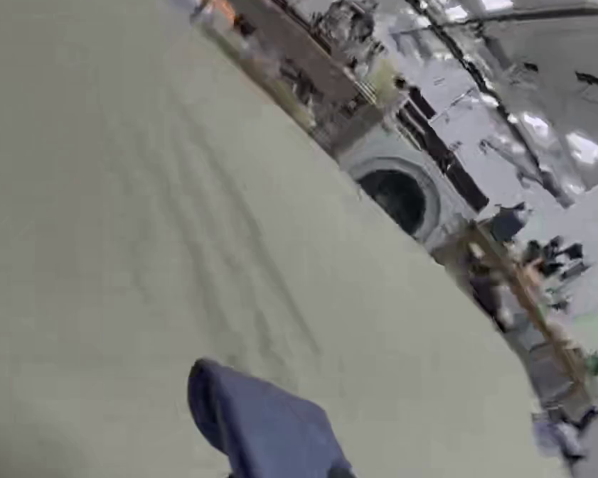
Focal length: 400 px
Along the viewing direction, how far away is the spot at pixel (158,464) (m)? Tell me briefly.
In this image, the depth of the spot at pixel (158,464) is roughly 0.207m.
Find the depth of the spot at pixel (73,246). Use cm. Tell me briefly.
The spot at pixel (73,246) sits 26.0cm from the camera.
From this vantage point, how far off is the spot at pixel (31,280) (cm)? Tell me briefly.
The camera is separated from the spot at pixel (31,280) by 21.8cm.
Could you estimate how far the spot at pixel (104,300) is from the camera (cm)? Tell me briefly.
From the lens, the spot at pixel (104,300) is about 25.5cm away.
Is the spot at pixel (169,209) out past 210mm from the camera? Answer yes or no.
Yes.
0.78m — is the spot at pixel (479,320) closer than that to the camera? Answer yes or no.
No.
